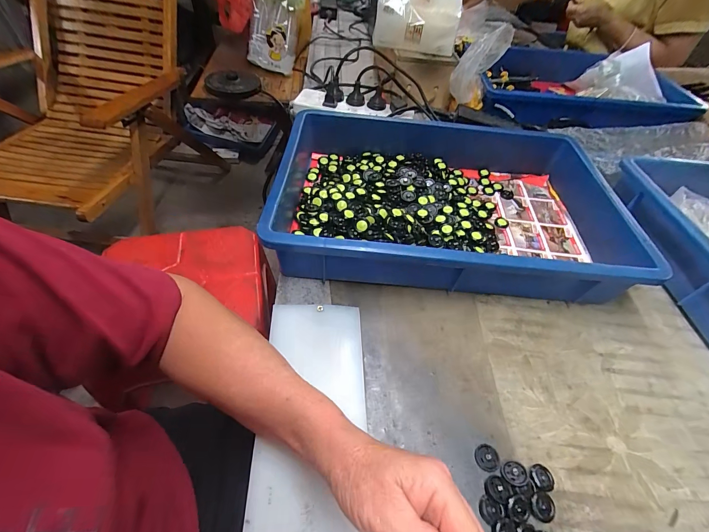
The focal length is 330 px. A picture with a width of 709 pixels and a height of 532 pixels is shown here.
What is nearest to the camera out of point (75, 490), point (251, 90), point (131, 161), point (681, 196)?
point (75, 490)

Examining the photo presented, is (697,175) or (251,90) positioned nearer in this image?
(697,175)

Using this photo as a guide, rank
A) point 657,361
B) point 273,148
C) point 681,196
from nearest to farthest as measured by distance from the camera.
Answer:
point 657,361
point 681,196
point 273,148

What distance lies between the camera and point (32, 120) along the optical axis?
1.016 metres

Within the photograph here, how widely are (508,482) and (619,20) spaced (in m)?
1.102

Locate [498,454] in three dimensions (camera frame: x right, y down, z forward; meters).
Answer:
(0.127, 0.165, 0.285)

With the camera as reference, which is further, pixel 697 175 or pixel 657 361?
pixel 697 175

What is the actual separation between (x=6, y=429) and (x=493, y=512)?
12.44 inches

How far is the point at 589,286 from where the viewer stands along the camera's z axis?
34.8 centimetres

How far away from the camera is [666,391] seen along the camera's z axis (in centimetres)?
33.0

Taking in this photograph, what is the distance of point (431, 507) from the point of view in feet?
0.603

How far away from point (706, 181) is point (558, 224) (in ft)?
0.735

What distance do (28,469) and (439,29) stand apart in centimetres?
71.8

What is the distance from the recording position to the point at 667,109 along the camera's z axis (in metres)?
0.587

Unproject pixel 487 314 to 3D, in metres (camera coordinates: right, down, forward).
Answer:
(0.154, 0.056, 0.377)

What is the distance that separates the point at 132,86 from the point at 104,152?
0.781ft

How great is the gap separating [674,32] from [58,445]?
4.193 feet

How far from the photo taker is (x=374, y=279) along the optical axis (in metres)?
0.381

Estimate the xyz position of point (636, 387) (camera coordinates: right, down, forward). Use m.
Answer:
(0.288, 0.124, 0.331)

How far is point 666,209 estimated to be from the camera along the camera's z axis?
0.405 m

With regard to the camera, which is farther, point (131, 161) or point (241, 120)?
point (241, 120)

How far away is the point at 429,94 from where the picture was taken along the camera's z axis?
64.0 centimetres

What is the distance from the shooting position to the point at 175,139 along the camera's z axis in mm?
1096
